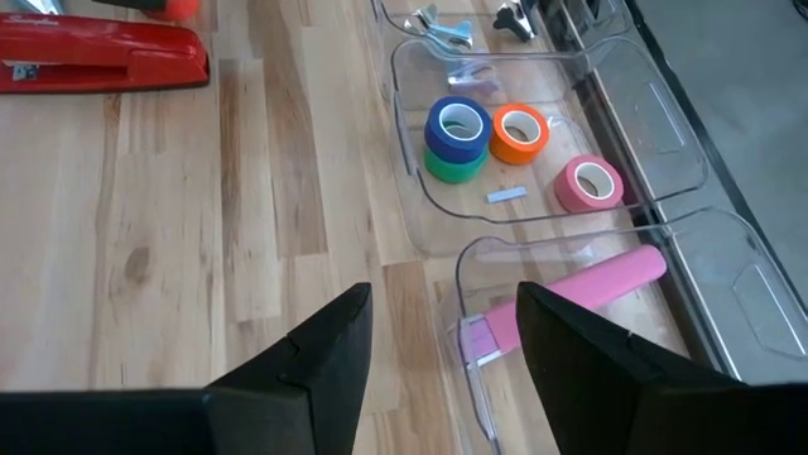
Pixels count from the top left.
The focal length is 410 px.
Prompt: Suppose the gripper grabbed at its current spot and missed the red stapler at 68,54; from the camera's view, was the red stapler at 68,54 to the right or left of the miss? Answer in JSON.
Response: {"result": "left"}

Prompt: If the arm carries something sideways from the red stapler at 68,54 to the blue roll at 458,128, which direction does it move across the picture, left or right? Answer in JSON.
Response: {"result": "right"}

